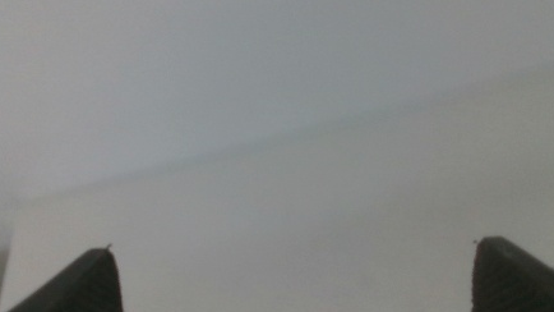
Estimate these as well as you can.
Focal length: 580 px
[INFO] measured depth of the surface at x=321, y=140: 68.9 centimeters
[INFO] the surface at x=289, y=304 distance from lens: 50.6 centimeters
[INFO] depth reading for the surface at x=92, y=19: 56.0 centimeters
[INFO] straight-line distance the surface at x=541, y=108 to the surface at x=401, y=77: 17.0 centimeters
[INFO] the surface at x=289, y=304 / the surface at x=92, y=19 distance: 32.7 centimeters
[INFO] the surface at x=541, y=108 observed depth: 68.6 centimeters
